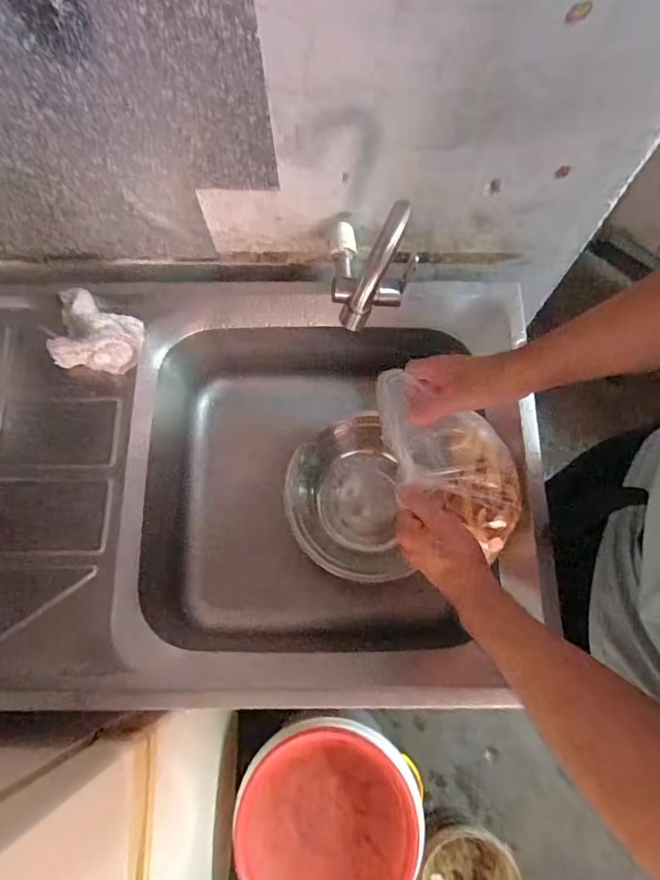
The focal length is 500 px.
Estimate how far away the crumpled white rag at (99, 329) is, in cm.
61.6
